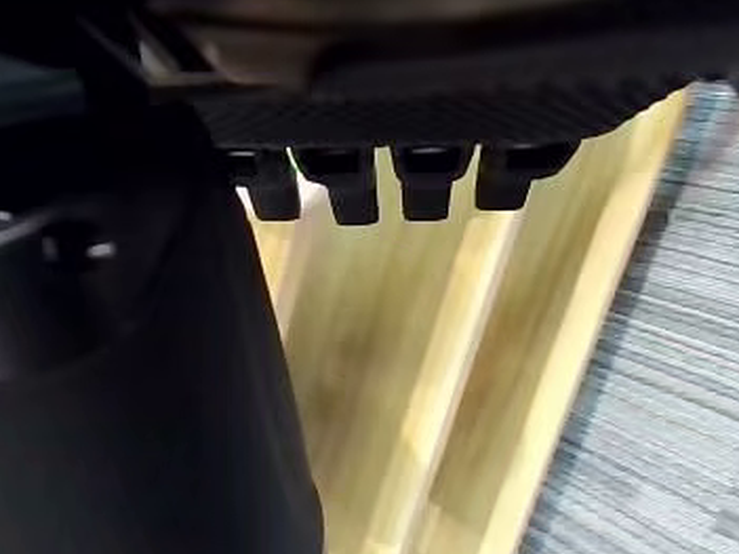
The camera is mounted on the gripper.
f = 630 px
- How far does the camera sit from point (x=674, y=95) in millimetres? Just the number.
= 535
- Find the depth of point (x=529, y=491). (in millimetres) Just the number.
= 575
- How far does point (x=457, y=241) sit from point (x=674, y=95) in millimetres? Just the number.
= 253
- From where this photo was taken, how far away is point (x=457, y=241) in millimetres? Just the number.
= 427
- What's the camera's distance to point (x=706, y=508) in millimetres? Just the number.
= 563
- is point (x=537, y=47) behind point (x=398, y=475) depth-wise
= No.
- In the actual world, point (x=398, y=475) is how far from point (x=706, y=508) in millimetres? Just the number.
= 317
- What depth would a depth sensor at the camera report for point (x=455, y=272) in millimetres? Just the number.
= 427
